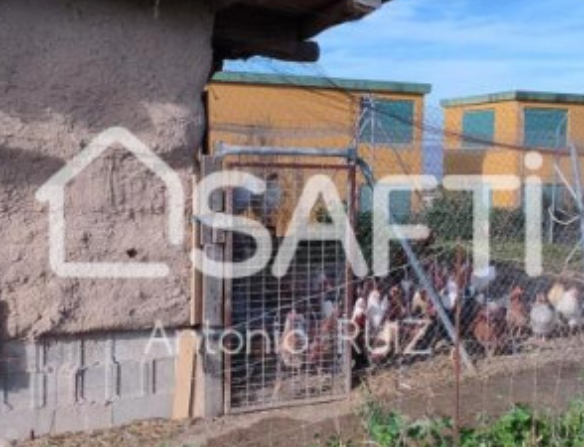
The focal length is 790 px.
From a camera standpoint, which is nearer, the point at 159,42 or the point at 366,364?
the point at 159,42

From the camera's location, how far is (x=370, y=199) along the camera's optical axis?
6.50 metres

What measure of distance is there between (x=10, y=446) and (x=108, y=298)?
1058 mm

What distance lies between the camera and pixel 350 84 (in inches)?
651

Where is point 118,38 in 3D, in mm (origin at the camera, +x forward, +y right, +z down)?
(5006, -1094, -1161)

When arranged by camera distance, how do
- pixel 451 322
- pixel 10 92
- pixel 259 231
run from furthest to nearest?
pixel 451 322 > pixel 259 231 > pixel 10 92

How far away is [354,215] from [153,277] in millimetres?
1582

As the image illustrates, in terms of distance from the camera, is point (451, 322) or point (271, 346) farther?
point (451, 322)

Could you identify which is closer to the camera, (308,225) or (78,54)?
(78,54)

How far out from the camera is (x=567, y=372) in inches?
254

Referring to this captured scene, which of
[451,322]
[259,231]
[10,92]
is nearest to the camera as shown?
[10,92]

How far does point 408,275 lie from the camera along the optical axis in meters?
6.91

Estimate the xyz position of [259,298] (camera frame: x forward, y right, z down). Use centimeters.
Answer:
(568, -24, 54)

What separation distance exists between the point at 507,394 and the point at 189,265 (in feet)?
8.22

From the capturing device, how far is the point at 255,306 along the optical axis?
222 inches

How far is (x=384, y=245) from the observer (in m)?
6.43

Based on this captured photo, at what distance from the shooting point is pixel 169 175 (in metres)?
5.24

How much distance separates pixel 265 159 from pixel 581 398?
260 centimetres

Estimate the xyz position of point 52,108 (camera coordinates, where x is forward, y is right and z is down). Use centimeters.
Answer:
(481, -145, -70)

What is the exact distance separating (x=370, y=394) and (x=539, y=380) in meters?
1.43

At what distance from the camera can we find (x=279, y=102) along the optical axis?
1570 centimetres

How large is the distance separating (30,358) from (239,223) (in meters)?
1.63

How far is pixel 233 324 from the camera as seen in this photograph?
5472mm
